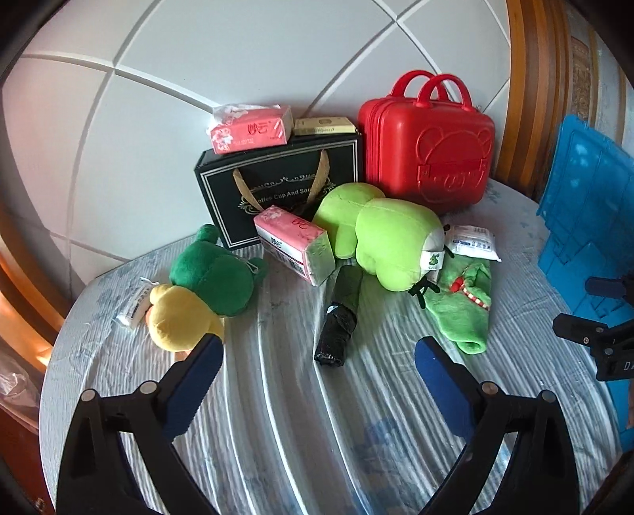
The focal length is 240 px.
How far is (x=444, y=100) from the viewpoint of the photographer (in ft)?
1.17

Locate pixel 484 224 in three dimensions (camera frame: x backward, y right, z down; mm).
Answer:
(-445, 374, -98)

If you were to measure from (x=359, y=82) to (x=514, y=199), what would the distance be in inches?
20.99

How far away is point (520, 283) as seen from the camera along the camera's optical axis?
0.33 m

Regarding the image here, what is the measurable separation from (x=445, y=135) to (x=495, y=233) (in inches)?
9.73

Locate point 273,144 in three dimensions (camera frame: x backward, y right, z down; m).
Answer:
(-0.324, -0.064, -0.184)

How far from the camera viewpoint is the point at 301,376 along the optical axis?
27.7 cm

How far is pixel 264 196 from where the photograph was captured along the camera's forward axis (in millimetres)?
395

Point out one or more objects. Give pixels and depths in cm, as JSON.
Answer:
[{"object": "pink tissue pack", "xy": [295, 244], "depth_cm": 31.9}]

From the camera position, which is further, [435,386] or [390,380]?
[390,380]

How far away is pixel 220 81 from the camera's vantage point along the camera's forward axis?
1.079ft

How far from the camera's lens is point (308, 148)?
35.2cm

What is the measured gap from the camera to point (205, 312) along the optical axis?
279 millimetres

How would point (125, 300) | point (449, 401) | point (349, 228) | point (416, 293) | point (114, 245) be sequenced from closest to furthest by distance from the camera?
point (449, 401), point (416, 293), point (349, 228), point (125, 300), point (114, 245)

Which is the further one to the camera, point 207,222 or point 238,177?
point 207,222

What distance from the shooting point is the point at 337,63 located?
1.208ft

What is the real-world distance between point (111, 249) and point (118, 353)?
0.30 metres

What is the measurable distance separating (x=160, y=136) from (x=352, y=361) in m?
0.52
